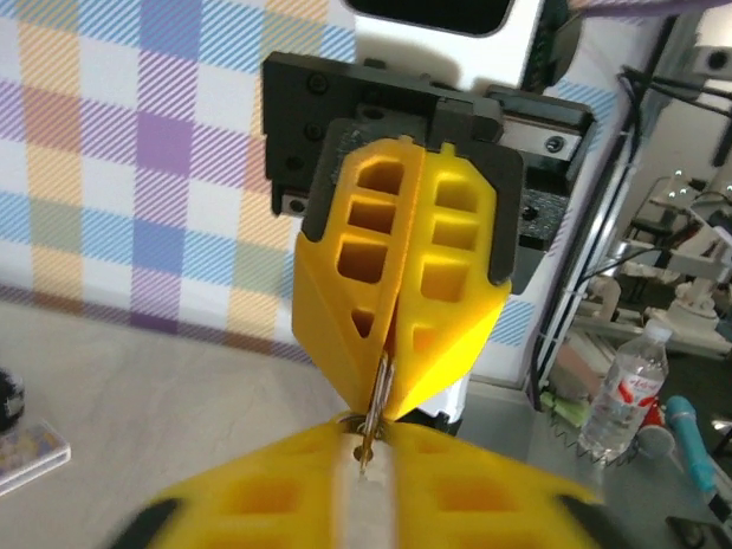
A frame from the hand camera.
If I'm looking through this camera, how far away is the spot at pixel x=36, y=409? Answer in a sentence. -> It's roughly 0.562 meters from the lens.
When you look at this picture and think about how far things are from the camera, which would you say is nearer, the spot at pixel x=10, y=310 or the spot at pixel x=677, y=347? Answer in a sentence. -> The spot at pixel x=10, y=310 is the nearer one.
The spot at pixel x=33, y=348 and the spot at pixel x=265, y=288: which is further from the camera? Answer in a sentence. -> The spot at pixel x=265, y=288 is further away.
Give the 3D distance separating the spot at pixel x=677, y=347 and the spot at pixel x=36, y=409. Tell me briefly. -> roughly 1.350 meters
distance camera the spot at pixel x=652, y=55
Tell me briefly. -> 0.661 meters from the camera.
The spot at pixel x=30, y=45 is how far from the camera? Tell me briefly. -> 0.677 meters.
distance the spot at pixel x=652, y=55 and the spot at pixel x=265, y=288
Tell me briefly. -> Looks like 0.694 meters.
